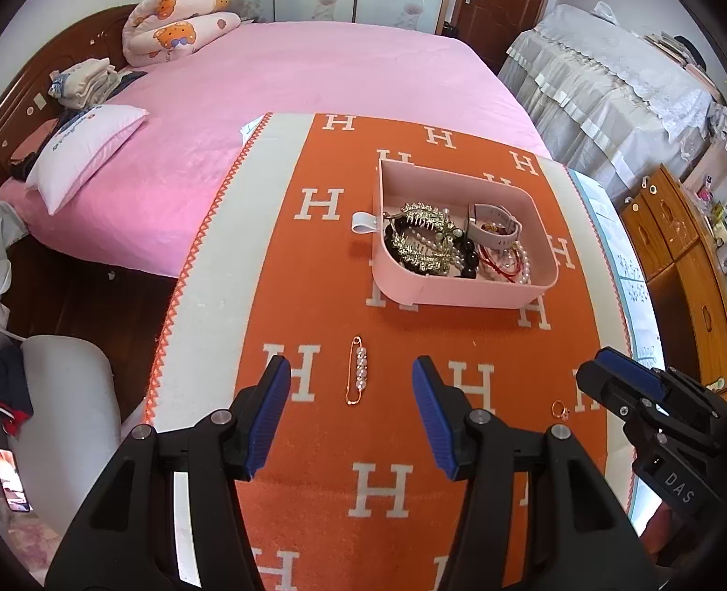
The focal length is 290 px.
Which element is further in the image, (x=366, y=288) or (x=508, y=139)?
(x=508, y=139)

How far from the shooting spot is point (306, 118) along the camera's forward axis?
36.1 centimetres

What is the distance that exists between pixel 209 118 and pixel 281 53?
1.879ft

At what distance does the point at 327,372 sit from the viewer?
0.702ft

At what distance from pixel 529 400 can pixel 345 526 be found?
0.187m

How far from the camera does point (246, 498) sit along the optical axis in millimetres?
162

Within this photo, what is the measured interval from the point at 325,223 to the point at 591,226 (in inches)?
15.81

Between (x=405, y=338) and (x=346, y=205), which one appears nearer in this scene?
(x=405, y=338)

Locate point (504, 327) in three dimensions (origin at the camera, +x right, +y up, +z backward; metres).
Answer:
(0.132, -0.031, -0.247)

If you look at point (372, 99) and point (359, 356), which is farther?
point (372, 99)

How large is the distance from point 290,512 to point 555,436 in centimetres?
18.9

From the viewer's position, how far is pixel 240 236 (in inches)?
10.17

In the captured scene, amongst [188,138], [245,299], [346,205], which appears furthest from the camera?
[188,138]

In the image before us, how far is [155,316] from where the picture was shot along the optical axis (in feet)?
2.809

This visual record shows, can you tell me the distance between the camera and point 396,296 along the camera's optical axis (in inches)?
9.38

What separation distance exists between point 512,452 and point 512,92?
7.561 ft

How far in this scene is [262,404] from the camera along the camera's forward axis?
0.278 feet

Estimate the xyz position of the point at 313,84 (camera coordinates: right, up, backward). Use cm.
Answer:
(-14.0, 60.9, -66.0)

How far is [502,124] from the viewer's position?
0.670 m

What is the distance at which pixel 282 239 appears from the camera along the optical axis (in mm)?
262

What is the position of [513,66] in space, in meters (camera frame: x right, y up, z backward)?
(1.139, 1.668, -1.393)

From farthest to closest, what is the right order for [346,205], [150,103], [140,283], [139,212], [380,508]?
[140,283] > [150,103] > [139,212] > [346,205] > [380,508]
